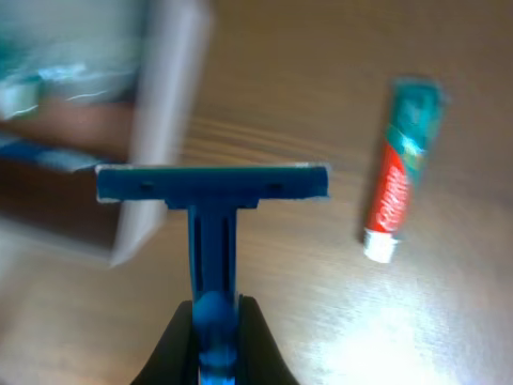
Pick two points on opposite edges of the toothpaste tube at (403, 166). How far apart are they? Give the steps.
True span ≈ 15.5 cm
Opposite edges: (385, 262), (421, 79)
Apparent span = √((421 − 385)² + (262 − 79)²) = 187 px
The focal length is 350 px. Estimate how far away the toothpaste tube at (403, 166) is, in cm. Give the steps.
Distance = focal length × true span ÷ apparent span = 350 × 15.5 ÷ 187 = 29.0 cm
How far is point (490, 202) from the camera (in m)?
0.291
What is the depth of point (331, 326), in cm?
33.2
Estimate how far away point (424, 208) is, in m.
0.299
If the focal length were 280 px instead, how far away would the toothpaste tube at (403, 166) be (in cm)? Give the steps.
Distance = focal length × true span ÷ apparent span = 280 × 15.5 ÷ 187 = 23.2 cm
